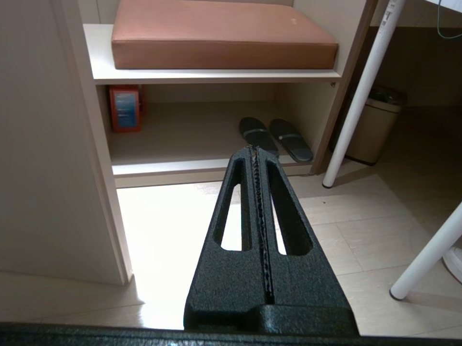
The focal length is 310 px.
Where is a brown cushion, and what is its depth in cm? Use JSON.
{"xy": [173, 34], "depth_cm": 90.3}
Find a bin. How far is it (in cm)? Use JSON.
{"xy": [385, 102], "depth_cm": 118.6}
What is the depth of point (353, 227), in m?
1.08
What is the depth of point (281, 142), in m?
1.28
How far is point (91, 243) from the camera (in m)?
0.73
